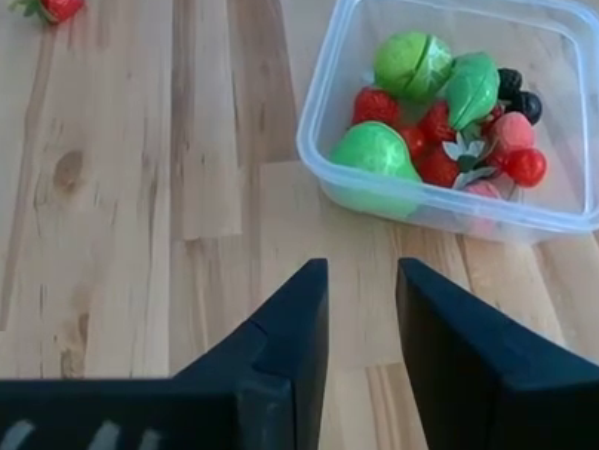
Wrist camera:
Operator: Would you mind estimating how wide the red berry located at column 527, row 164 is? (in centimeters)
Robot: 3 centimetres
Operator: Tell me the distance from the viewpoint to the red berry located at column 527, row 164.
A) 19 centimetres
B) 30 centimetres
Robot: B)
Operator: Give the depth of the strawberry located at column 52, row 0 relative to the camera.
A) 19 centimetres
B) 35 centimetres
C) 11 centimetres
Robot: B)
